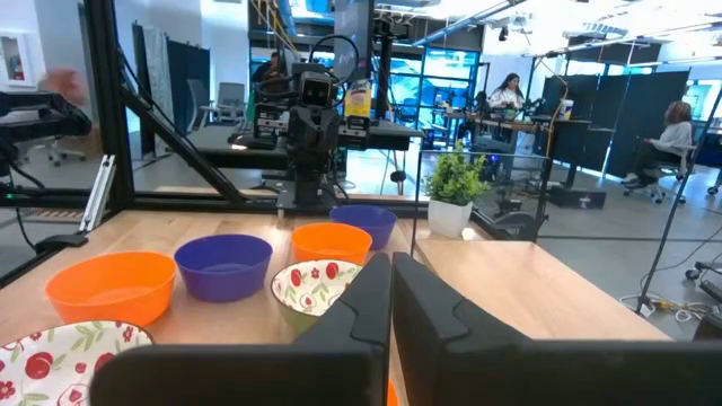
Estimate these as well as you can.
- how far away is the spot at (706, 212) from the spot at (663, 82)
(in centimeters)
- approx. 150.5 centimeters
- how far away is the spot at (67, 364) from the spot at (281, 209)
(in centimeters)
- approx. 45.7 centimeters
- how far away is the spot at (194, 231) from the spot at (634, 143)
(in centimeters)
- approx. 504.0 centimeters
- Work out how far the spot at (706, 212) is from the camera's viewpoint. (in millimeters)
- approx. 4017 millimeters
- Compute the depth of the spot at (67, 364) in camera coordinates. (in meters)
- approx. 0.288 meters
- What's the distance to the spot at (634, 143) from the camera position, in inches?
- approx. 165.5 inches
